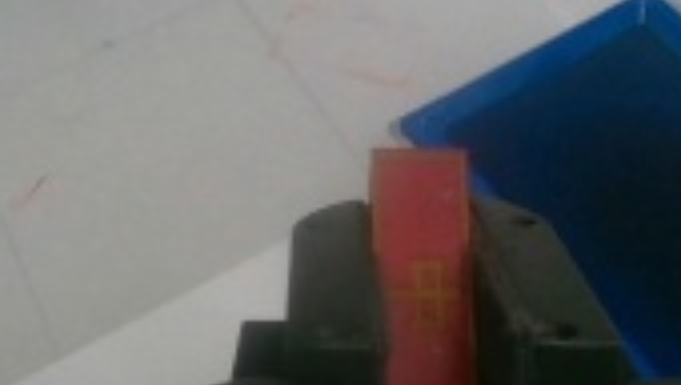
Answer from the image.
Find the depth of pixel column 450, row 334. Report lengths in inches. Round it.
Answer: Around 4in.
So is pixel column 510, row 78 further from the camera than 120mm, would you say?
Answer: yes
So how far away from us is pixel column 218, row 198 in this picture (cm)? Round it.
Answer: Roughly 23cm.
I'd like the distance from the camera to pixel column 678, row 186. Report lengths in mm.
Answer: It's roughly 206mm from the lens.
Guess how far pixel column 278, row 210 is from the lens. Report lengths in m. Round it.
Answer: Close to 0.23m.
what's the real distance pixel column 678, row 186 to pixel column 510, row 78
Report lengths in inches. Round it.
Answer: Best guess: 2in.
